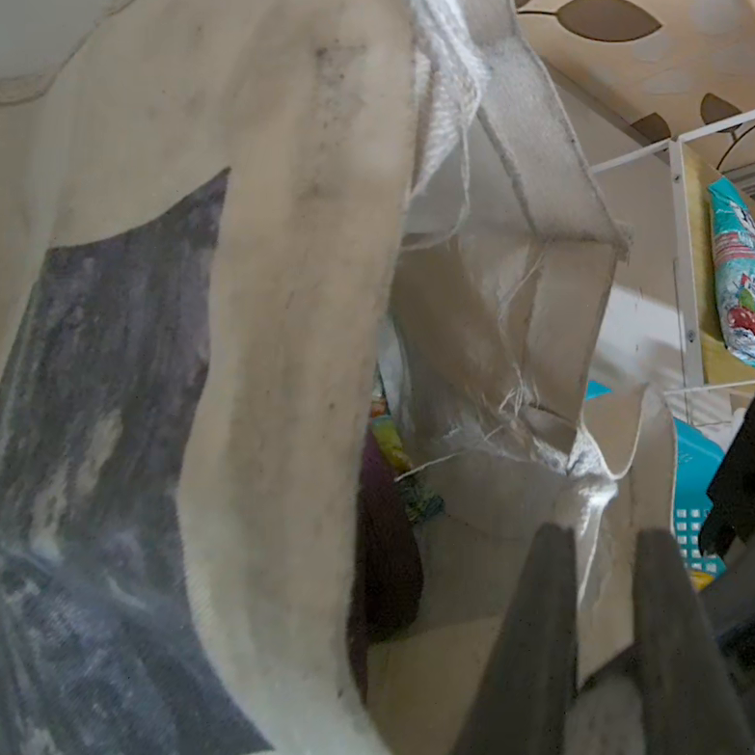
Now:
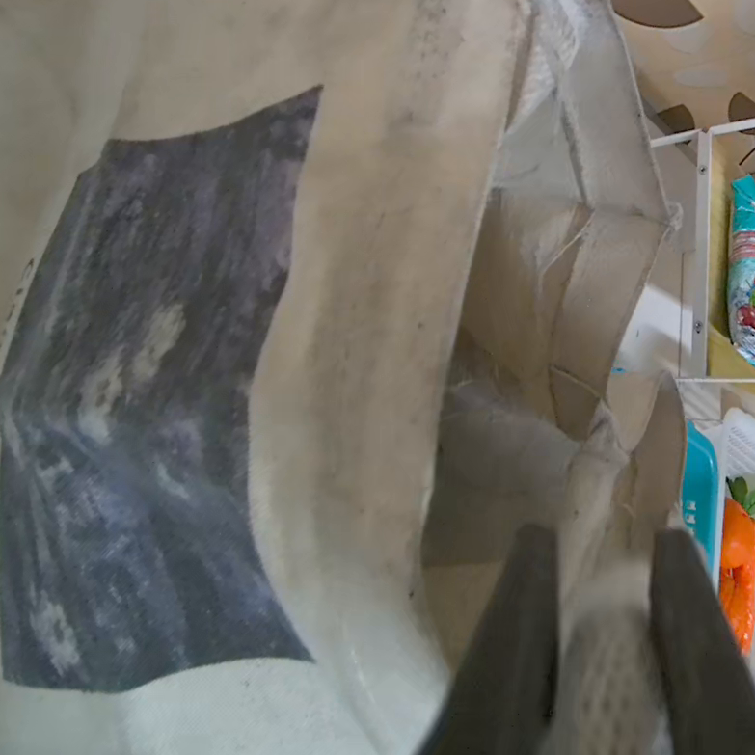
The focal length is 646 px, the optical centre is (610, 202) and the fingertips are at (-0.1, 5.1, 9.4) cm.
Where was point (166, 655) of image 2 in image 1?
out of view
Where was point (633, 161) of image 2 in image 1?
[575, 188]
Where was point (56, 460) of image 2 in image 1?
[21, 583]
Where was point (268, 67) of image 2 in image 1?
[189, 154]
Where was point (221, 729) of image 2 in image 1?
out of view
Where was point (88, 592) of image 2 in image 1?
[71, 713]
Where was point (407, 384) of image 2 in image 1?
[322, 469]
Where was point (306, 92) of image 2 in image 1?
[217, 175]
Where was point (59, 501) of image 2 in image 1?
[30, 625]
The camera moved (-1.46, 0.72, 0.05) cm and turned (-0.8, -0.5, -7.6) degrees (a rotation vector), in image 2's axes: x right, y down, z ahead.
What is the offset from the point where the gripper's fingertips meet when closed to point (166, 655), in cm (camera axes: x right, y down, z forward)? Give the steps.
Same point in image 1: out of view, so can't triangulate
Estimated depth ≈ 19.0 cm
Right of the camera ≈ -13.1 cm
Down from the camera ≈ 12.5 cm
Offset = (right, down, depth) - fingertips = (-13.1, 12.5, 19.0) - (-0.1, 5.1, 9.4) = (-13.0, 7.4, 9.6) cm
Would the fingertips close on that exact spot? no
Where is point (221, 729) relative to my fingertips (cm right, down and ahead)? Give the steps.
Same point in image 1: out of view, so can't triangulate
Estimated depth ≈ 18.8 cm
Right of the camera ≈ -11.4 cm
Down from the camera ≈ 14.4 cm
Offset = (right, down, depth) - fingertips = (-11.4, 14.4, 18.8) - (-0.1, 5.1, 9.4) = (-11.3, 9.3, 9.4) cm
Would the fingertips close on that exact spot? no
